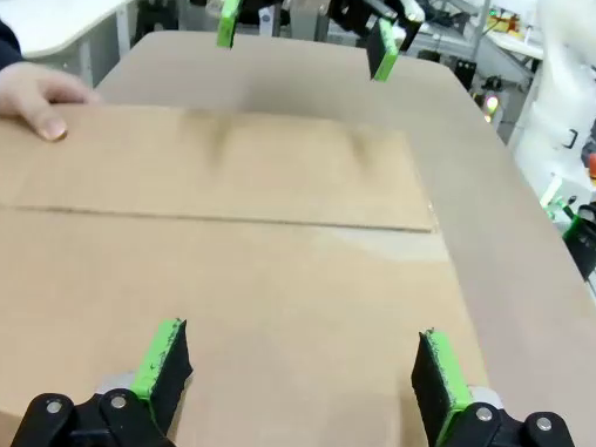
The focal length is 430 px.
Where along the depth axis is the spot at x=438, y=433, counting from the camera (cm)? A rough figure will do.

11 centimeters.

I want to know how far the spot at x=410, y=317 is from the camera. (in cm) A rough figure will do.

Looks like 19 centimeters.

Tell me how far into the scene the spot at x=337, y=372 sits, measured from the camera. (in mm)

Roughly 164 millimeters.

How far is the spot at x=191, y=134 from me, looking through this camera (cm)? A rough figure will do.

28 centimeters from the camera.

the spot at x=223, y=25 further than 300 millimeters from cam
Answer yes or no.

No

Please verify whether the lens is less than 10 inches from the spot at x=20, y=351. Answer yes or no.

Yes

